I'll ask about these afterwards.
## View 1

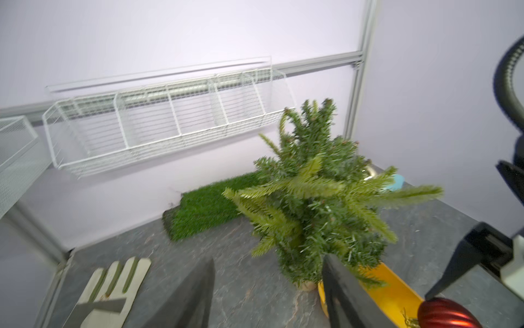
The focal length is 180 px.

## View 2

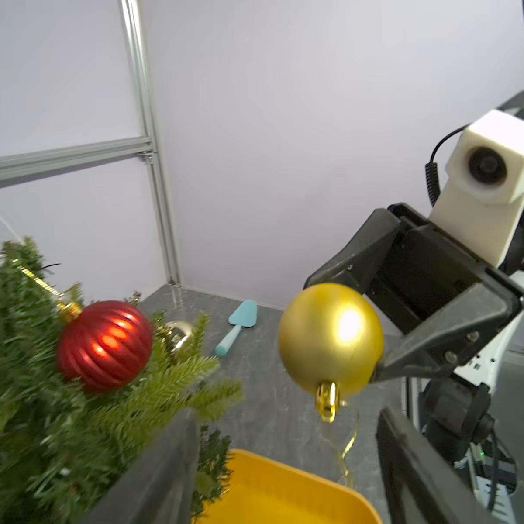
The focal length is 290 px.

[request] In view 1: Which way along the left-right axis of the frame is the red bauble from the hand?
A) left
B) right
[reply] B
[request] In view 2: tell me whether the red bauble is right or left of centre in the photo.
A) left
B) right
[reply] A
